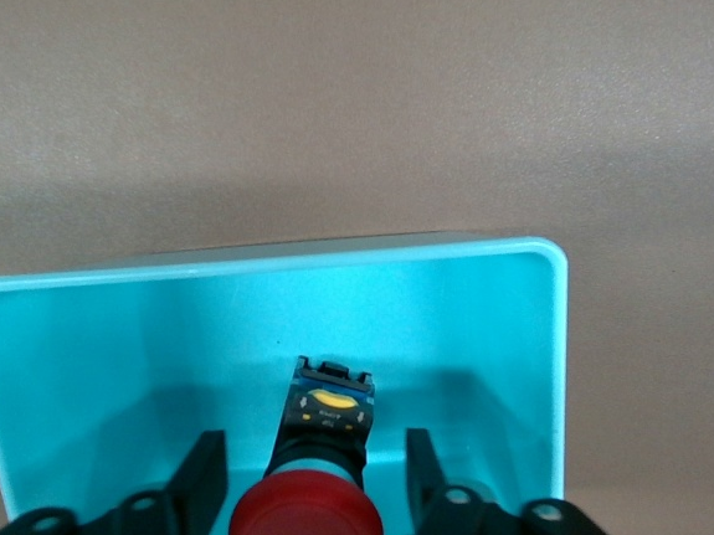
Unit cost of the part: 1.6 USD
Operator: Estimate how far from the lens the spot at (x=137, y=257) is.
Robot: approx. 172 mm
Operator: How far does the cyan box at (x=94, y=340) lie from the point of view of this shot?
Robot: approx. 155 mm
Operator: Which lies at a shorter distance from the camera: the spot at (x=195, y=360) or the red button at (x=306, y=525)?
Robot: the red button at (x=306, y=525)
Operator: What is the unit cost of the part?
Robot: The unit cost of the part is 1.6 USD.
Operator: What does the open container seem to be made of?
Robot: It seems to be made of smooth plastic.
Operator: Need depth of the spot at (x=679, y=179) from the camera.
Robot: approx. 174 mm
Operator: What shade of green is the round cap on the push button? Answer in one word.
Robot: Red
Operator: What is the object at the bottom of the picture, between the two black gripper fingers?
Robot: A push button switch
